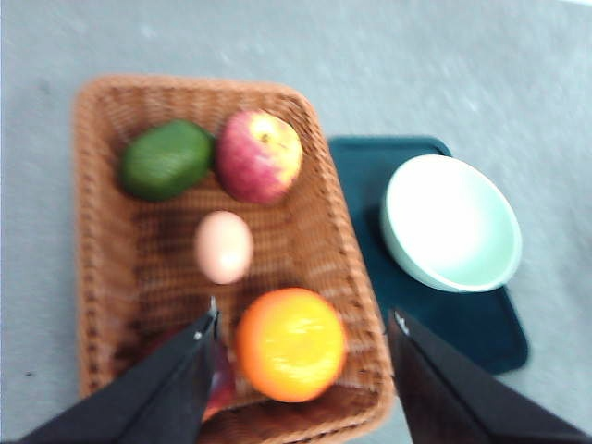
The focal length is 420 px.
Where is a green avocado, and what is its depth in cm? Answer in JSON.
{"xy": [166, 159], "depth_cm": 32.0}
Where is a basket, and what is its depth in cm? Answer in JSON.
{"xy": [103, 232], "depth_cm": 28.7}
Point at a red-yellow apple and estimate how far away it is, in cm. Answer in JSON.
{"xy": [259, 154], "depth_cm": 33.0}
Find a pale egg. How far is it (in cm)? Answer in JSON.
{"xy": [222, 246], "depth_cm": 31.9}
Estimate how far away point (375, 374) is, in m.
0.304
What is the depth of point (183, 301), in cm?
33.0
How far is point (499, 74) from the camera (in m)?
0.633
